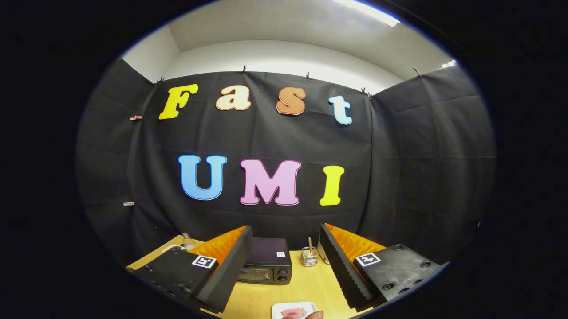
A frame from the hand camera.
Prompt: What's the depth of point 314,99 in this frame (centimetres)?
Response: around 98.3 centimetres

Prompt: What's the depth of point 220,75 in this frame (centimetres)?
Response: around 84.8 centimetres

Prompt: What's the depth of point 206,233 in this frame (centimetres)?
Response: around 73.4 centimetres

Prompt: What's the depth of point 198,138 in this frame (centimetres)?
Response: around 78.3 centimetres

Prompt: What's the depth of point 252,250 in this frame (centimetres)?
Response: around 48.6 centimetres

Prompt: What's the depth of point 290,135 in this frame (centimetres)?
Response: around 91.3 centimetres

